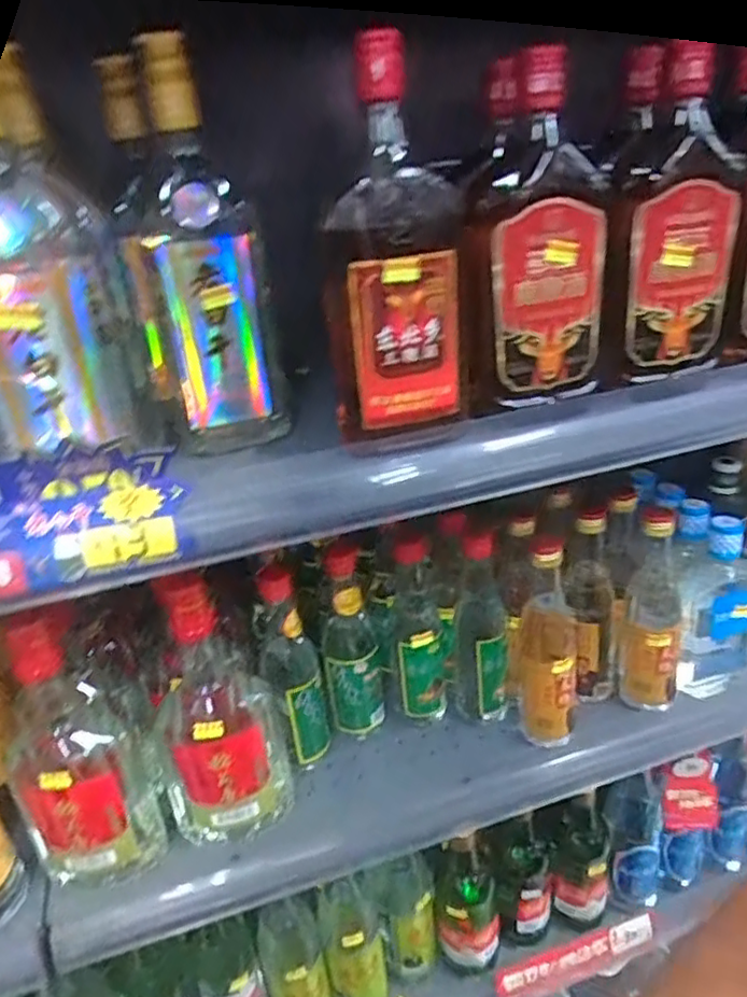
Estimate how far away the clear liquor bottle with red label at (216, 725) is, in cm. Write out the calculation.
Edges: (179, 575), (239, 838)
Real span ≈ 23.1 cm
Span in pixels = √((239 − 179)² + (838 − 575)²) = 270 px
Focal length ≈ 680 px
Depth = focal length × real span ÷ span in pixels = 680 × 23.1 ÷ 270 = 58.2 cm
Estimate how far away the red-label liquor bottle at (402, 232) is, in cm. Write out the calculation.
Edges: (387, 25), (395, 433)
Real span ≈ 25.9 cm
Span in pixels = √((395 − 387)² + (433 − 25)²) = 408 px
Depth = focal length × real span ÷ span in pixels = 680 × 25.9 ÷ 408 = 43.2 cm
